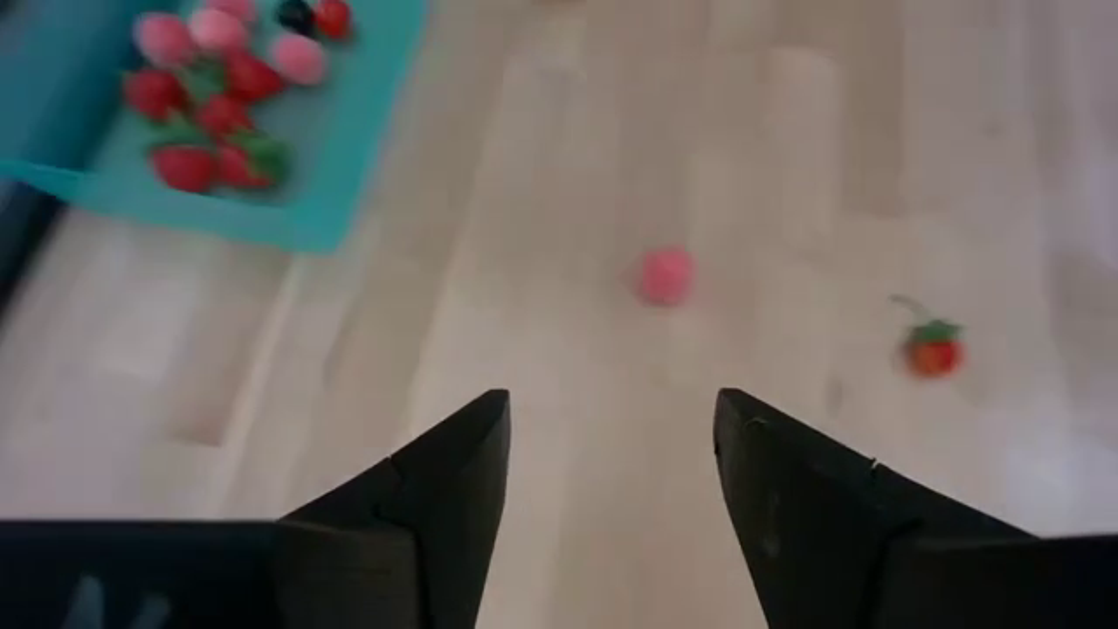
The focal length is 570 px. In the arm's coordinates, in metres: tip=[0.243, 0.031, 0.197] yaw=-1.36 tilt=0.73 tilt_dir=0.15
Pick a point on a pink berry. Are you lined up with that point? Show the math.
Pink berry: at (666, 269)
Going straight down, the gripper lands at: (563, 501)
Gap right in the image ~ 0.057 m
Gap up in the image ~ 0.125 m
Image right, in the arm's axes = (cos(yaw), sin(yaw)) = (cos(-1.36), sin(-1.36)) = (0.209, -0.978)
Image up, in the arm's axes = (-sin(yaw), cos(yaw)) = (0.978, 0.209)
Move = gap right * image right + gap up * image up = 0.057 * (0.209, -0.978) + 0.125 * (0.978, 0.209) = (0.134, -0.030) m
New position = tip + move = (0.243, 0.031) + (0.134, -0.030) = (0.377, 0.001) m
Length of the move = sqrt(0.134**2 + (-0.030)**2) = 0.137 m
Lined up (within 0.02 m)? 0.137 >= 0.02, so no
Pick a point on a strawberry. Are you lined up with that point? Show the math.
Strawberry: at (158, 98)
Going straight down, the gripper lands at: (563, 501)
Gap right in the image ~ -0.251 m
Gap up in the image ~ 0.232 m
Image right, in the arm's axes = (cos(yaw), sin(yaw)) = (cos(-1.36), sin(-1.36)) = (0.209, -0.978)
Image up, in the arm's axes = (-sin(yaw), cos(yaw)) = (0.978, 0.209)
Move = gap right * image right + gap up * image up = -0.251 * (0.209, -0.978) + 0.232 * (0.978, 0.209) = (0.174, 0.294) m
New position = tip + move = (0.243, 0.031) + (0.174, 0.294) = (0.417, 0.325) m
Length of the move = sqrt(0.174**2 + 0.294**2) = 0.342 m
Lined up (within 0.02 m)? 0.342 >= 0.02, so no
